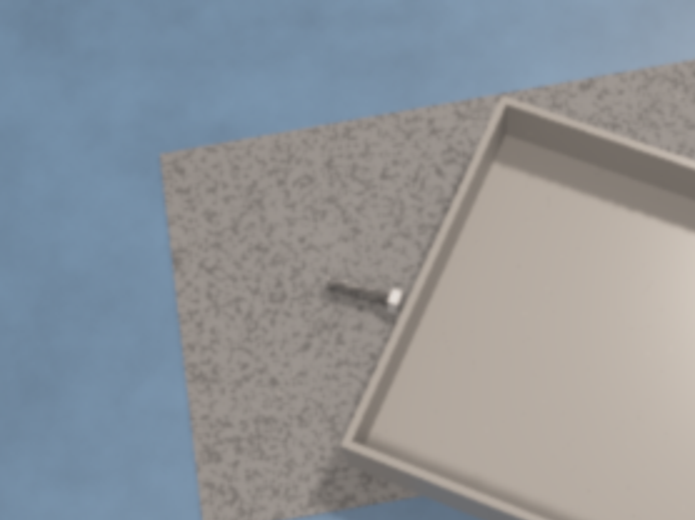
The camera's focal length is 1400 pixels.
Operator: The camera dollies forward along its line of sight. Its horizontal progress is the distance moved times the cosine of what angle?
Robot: 65°.
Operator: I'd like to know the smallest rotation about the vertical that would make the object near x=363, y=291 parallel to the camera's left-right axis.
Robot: 18°.
